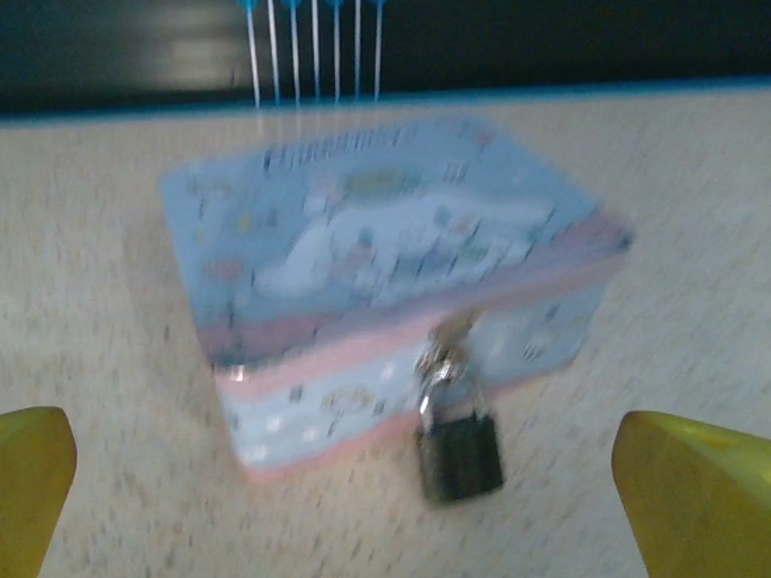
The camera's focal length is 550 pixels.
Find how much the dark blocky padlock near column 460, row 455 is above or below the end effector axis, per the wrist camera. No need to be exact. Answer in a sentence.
Seen from the wrist camera, the dark blocky padlock near column 460, row 455 sits off the gripper axis vertically, at 4 inches down.

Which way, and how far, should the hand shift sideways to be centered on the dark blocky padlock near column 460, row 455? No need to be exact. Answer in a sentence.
The lateral shift required before the jaws line up with the dark blocky padlock near column 460, row 455 is 2 inches to the right.

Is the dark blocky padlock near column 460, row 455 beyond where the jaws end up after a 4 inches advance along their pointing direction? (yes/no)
no

